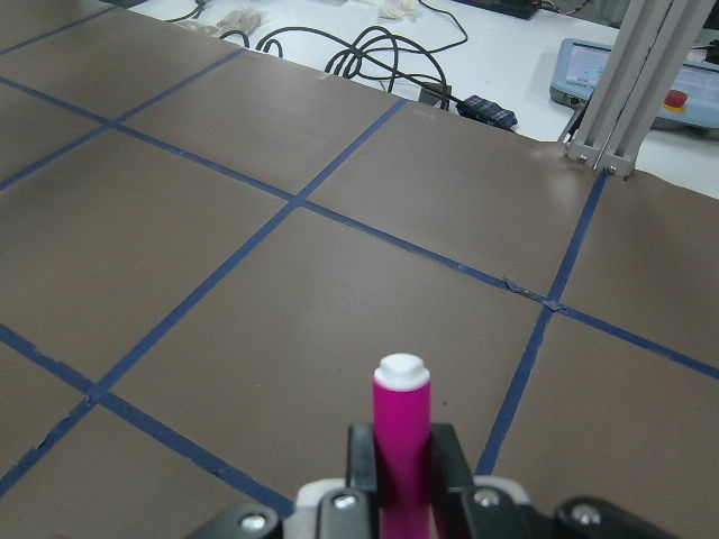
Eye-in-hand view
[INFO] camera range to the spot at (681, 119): 0.740m
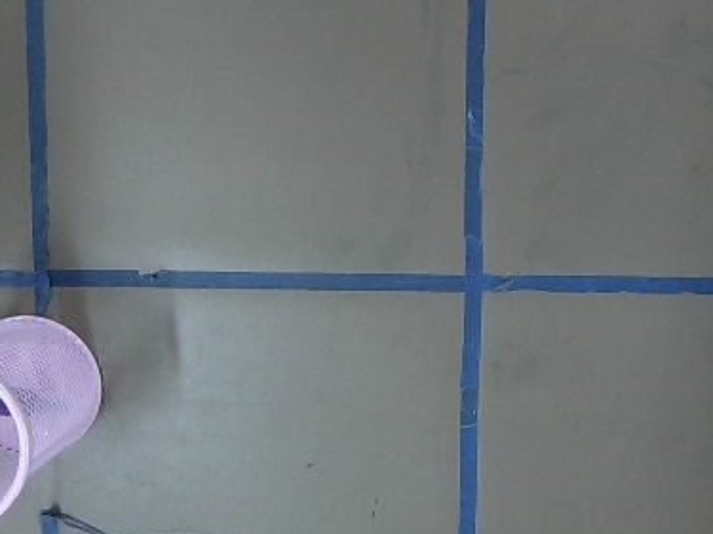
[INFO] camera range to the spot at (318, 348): 0.518m
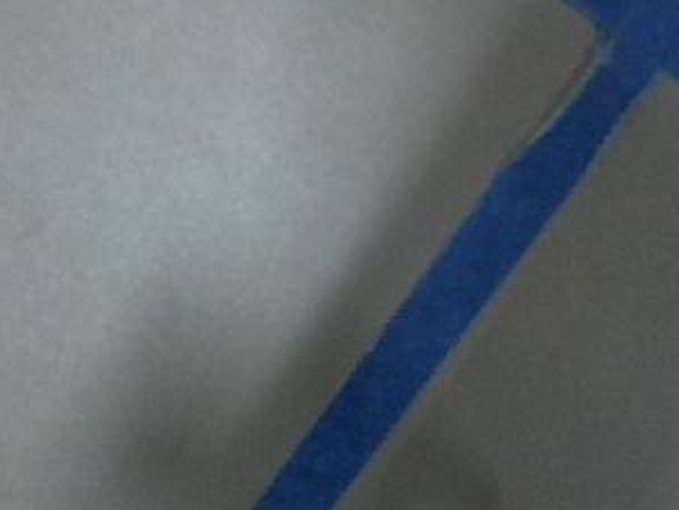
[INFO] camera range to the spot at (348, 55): 0.142m
